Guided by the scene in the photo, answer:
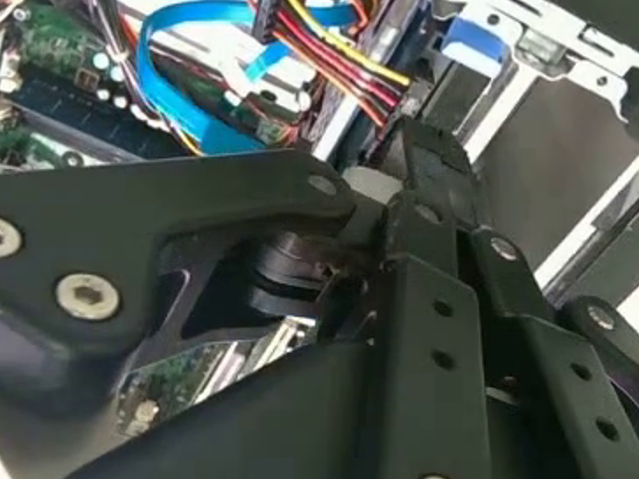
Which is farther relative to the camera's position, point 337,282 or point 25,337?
point 337,282

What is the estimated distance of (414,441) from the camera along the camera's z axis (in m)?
0.071

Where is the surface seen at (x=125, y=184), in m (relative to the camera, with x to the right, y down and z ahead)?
(-0.026, -0.007, 0.095)

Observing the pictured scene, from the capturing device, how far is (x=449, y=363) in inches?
3.39

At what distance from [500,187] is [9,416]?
11.55 inches

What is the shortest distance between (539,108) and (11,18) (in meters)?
0.262

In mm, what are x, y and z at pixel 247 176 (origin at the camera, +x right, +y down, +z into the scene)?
(-11, -10, 109)

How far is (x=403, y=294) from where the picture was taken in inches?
3.67

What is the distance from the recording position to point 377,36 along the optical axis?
0.203 meters

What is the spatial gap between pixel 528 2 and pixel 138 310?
0.427 ft

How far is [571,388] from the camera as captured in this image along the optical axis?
92 mm

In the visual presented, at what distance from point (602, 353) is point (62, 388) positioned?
84 millimetres

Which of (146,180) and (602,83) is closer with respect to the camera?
(146,180)

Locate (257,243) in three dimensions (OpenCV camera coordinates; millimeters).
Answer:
(-10, 1, 112)

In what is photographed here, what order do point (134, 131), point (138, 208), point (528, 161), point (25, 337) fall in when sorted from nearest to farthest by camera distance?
1. point (25, 337)
2. point (138, 208)
3. point (528, 161)
4. point (134, 131)

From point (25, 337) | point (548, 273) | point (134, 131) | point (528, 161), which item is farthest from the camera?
point (134, 131)

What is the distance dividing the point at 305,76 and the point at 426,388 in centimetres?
24.3

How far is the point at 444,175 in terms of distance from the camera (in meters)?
0.150

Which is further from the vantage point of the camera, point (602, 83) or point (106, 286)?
point (602, 83)

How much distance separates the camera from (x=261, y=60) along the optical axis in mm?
291

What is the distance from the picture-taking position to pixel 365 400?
0.082 m

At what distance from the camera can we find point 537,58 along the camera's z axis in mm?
189

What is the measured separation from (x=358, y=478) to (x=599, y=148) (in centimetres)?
20.7
